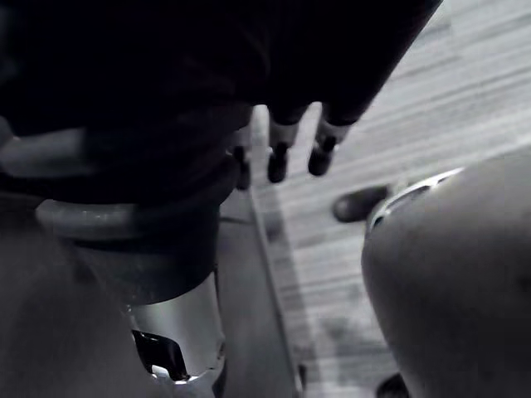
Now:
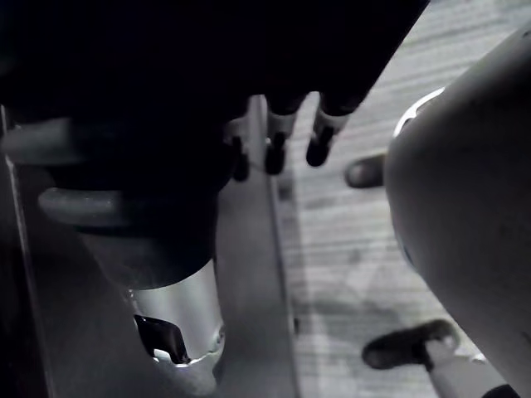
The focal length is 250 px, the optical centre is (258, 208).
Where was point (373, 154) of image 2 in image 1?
[357, 189]
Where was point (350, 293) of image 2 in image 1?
[354, 331]
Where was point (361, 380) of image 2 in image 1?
out of view
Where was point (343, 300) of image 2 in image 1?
[348, 340]
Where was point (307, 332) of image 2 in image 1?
[315, 379]
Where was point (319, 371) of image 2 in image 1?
out of view
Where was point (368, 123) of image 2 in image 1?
[349, 160]
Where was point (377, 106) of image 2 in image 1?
[355, 143]
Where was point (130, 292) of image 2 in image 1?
on the gripper
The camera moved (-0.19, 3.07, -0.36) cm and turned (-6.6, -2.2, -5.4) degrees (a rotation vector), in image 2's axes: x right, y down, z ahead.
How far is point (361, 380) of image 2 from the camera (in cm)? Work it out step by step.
In image 1: out of view, so can't triangulate
Estimated depth ~ 55.6 cm
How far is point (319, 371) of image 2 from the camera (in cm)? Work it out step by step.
In image 1: out of view, so can't triangulate
Estimated depth ~ 58.1 cm
